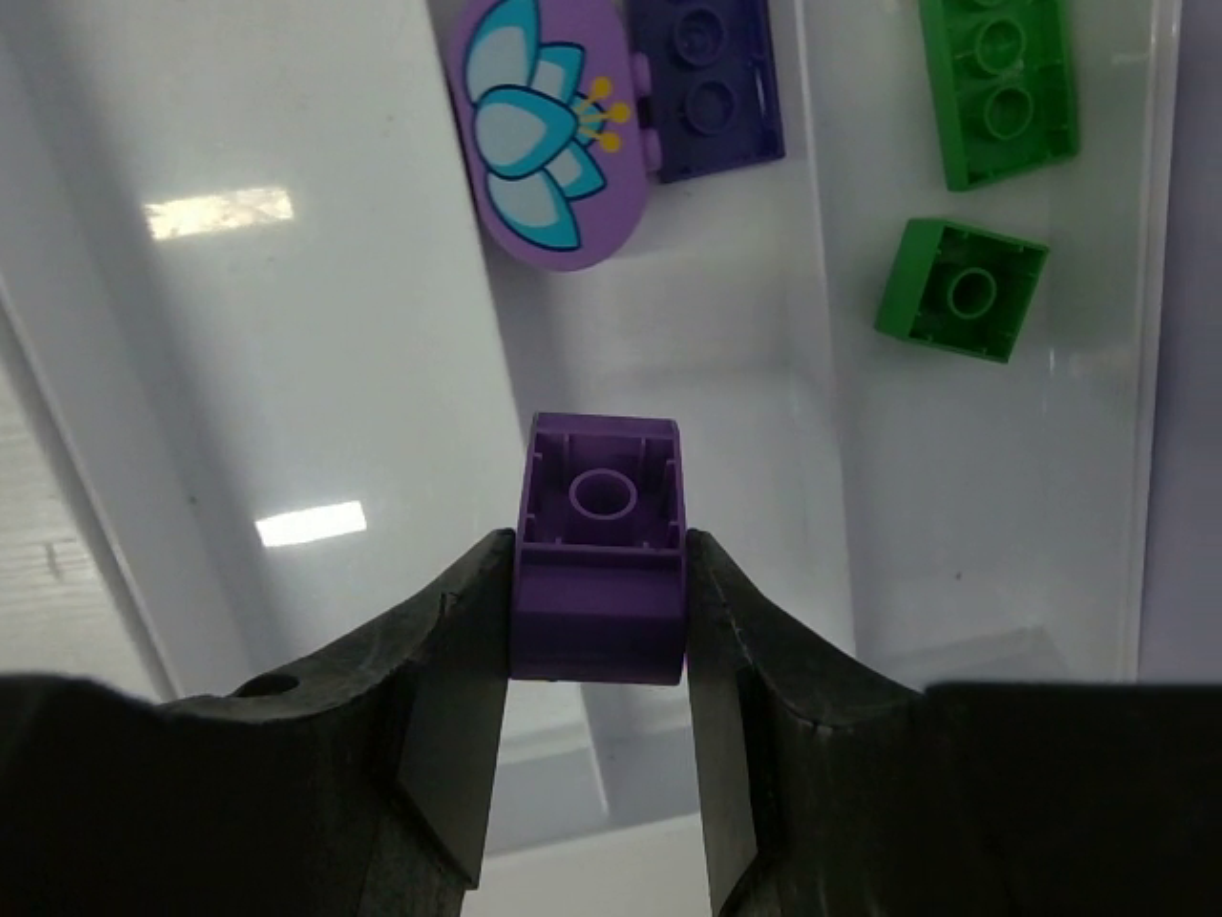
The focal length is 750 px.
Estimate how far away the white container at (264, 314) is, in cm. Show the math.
True span: about 30.5 cm
Opposite edges: (23, 346), (1156, 346)
Apparent span = 1156 - 23 = 1133 px
Distance from the camera = focal length * true span / apparent span = 750 * 30.5 / 1133 = 20.2 cm
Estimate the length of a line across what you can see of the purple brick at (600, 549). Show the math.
True span: about 5.4 cm
Opposite edges: (595, 681), (607, 418)
Apparent span = sqrt((607 - 595)^2 + (681 - 418)^2) = 263 px
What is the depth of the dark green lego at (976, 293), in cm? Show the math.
True span: about 3.7 cm
Opposite edges: (892, 272), (1027, 306)
Apparent span = sqrt((1027 - 892)^2 + (306 - 272)^2) = 139 px
Distance from the camera = focal length * true span / apparent span = 750 * 3.7 / 139 = 20.0 cm
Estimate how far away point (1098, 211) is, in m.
0.20
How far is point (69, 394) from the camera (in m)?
0.21
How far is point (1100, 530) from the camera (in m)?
0.22
